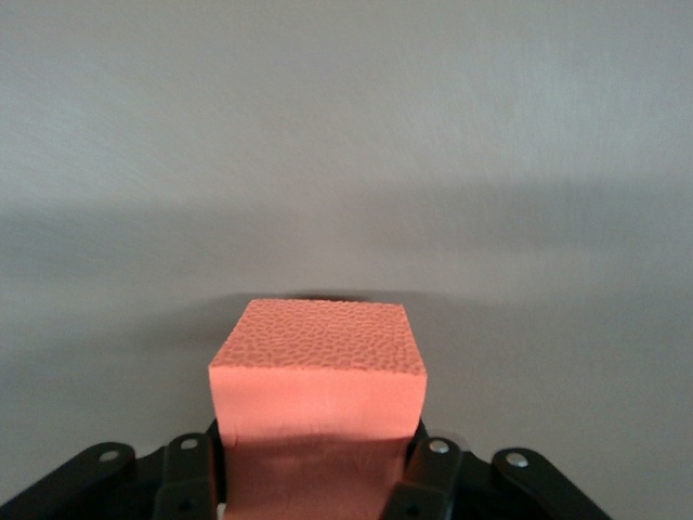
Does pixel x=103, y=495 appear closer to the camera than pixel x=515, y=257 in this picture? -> yes
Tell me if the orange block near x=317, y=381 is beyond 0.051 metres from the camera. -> yes
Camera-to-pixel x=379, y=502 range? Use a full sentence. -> In camera coordinates, pixel x=379, y=502 has a depth of 0.132 metres.
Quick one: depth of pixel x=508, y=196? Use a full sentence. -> Pixel x=508, y=196 appears at a camera distance of 0.185 metres.
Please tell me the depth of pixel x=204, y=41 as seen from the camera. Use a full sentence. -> Seen from the camera, pixel x=204, y=41 lies at a depth of 0.166 metres.
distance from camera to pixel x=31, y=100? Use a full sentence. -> From the viewpoint of this photo, pixel x=31, y=100 is 0.166 metres away.
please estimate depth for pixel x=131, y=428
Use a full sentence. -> Along the camera's viewing axis, pixel x=131, y=428 is 0.196 metres out.
